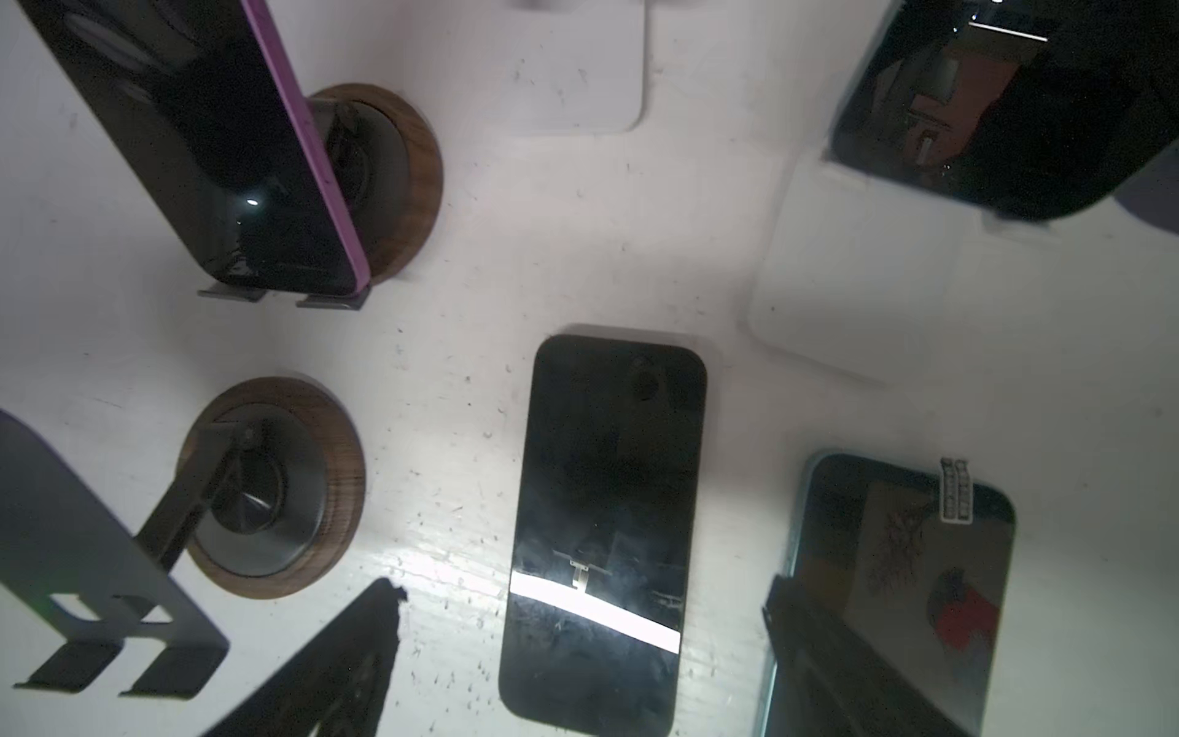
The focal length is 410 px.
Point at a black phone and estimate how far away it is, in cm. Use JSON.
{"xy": [605, 524], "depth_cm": 17.0}
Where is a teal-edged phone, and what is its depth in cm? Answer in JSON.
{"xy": [906, 561], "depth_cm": 15.2}
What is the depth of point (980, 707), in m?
0.148
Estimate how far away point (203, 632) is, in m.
0.136
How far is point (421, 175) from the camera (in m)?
0.190
